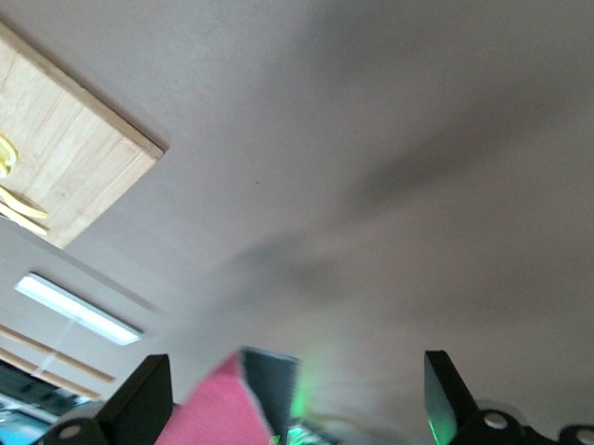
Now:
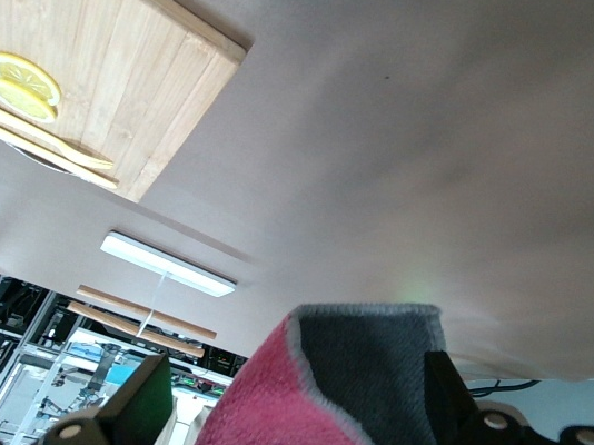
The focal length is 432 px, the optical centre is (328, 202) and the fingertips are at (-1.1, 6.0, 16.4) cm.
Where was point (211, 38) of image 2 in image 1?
[140, 141]
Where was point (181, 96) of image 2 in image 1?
[113, 174]
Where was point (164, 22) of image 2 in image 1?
[107, 128]
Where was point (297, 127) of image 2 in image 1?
[199, 207]
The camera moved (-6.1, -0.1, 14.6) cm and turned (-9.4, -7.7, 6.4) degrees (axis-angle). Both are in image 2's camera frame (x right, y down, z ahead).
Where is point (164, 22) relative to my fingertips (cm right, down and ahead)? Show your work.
Match in image 1: (107, 128)
Lens distortion: small
Corrected for the turn = (107, 128) rotated by (9.4, 7.7, -6.4) degrees = (159, 81)
Disparity in y = 81 - 22 = 59 px
Pixels from centre = 81 - 202 = -121 px
Depth = (focal length * move down - pixels from centre * move ahead) / disparity = (432 * (-0.1) - (-121) * 14.6) / 59 = (-43.2 - (-1766.6)) / 59 = 1723.4 / 59 = 29.2 cm
Right of the camera ≈ -11.3 cm
Down from the camera ≈ -12.3 cm
Offset = (right, down, depth) - fingertips = (-11.3, -12.3, 29.2) - (-1.1, 6.0, 16.4) = (-10.2, -18.3, 12.8) cm
Would the fingertips close on that exact spot? no
